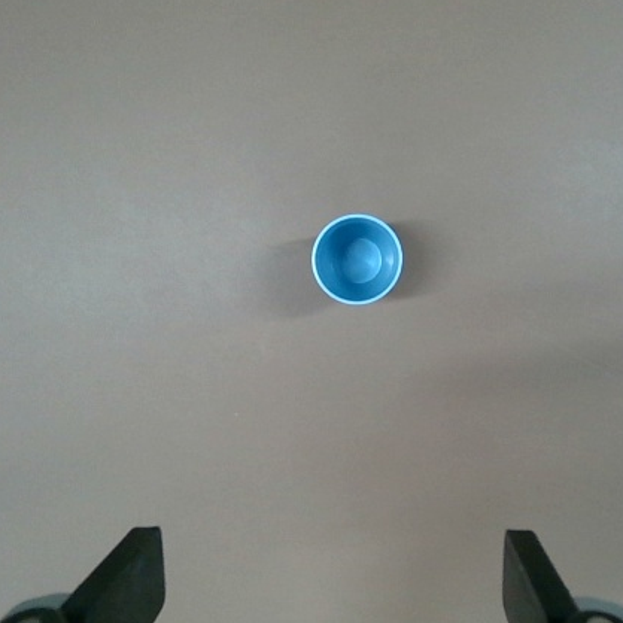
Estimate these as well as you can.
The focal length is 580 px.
Any idea how wide the blue cup at (356, 251) is?
=> 3.3 inches.
camera to the blue cup at (356, 251) distance pls
=> 23.0 inches.
